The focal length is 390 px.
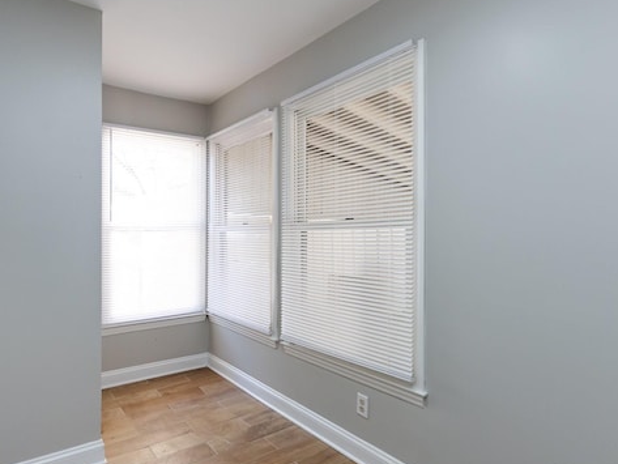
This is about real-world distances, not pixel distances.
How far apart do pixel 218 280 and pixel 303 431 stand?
1.57 meters

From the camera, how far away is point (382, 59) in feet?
7.09

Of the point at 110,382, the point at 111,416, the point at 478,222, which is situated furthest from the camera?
the point at 110,382

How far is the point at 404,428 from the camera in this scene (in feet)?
6.81

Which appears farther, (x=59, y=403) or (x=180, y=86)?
(x=180, y=86)

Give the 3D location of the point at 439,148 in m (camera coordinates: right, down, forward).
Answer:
(0.61, -0.40, 1.94)

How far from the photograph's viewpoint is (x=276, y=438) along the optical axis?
2503mm

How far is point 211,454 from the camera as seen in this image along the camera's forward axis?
7.50ft

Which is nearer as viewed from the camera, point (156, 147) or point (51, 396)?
point (51, 396)

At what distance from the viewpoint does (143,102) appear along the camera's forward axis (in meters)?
3.40

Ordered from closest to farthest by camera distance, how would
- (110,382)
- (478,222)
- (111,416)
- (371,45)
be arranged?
(478,222), (371,45), (111,416), (110,382)

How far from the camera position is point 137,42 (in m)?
2.56

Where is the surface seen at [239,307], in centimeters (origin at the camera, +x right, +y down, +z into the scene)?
(-61, 65, 332)

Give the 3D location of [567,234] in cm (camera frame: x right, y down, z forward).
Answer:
(95, 1, 155)

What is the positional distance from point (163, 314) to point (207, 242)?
0.79 m

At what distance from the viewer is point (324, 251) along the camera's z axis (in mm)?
2545

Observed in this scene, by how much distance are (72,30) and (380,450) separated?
9.49 feet

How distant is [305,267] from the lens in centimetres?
270

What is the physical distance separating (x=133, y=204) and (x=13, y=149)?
4.77 ft

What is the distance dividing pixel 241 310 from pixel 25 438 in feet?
5.59

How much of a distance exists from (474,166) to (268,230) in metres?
1.64

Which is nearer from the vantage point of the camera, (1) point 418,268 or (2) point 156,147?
(1) point 418,268

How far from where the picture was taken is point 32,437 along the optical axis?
1933 mm
